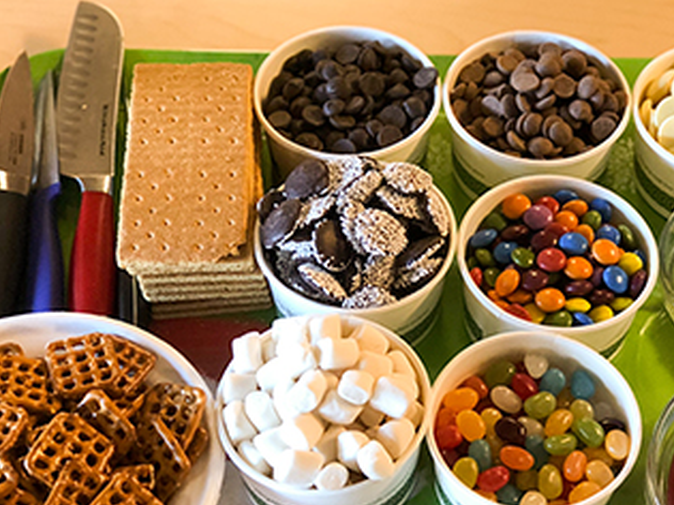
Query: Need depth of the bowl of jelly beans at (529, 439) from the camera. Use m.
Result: Roughly 0.540 m.
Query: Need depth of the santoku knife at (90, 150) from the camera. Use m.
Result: Roughly 0.620 m.
